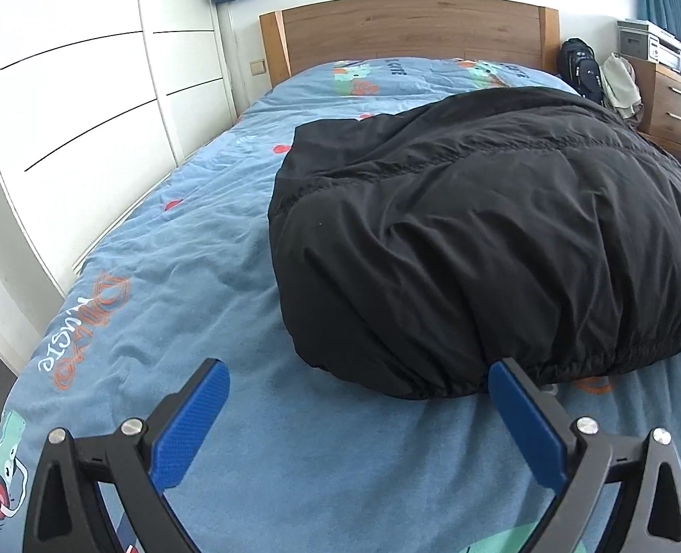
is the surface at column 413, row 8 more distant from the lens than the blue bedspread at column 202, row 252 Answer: yes
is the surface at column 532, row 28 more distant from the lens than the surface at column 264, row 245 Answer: yes
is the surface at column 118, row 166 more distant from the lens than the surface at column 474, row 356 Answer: yes
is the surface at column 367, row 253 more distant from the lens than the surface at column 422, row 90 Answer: no
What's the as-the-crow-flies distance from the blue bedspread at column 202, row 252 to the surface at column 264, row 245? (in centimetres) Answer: approximately 8.9 cm
